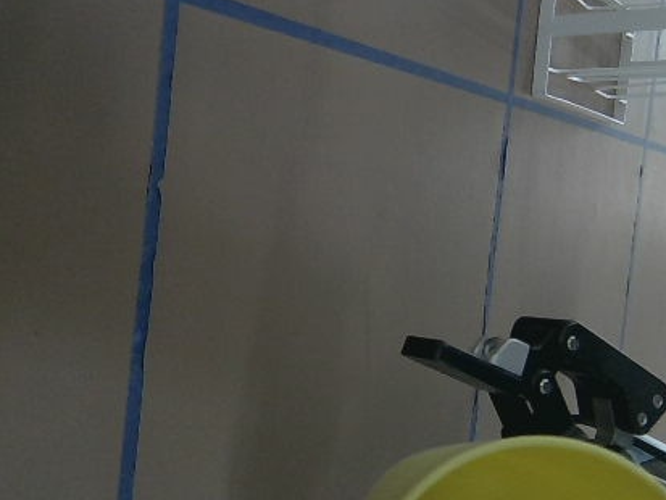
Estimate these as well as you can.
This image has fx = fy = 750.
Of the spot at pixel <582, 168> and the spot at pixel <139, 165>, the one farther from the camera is the spot at pixel <582, 168>.
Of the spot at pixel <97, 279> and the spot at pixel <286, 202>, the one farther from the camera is the spot at pixel <286, 202>.
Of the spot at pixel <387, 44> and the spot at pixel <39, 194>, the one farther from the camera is the spot at pixel <387, 44>.
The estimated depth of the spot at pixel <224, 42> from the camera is 0.416 m.
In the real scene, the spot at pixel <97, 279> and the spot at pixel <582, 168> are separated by 0.626 m, point to point.
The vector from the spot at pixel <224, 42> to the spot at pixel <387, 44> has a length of 0.158 m.
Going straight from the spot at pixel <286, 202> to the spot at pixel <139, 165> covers 0.115 m.
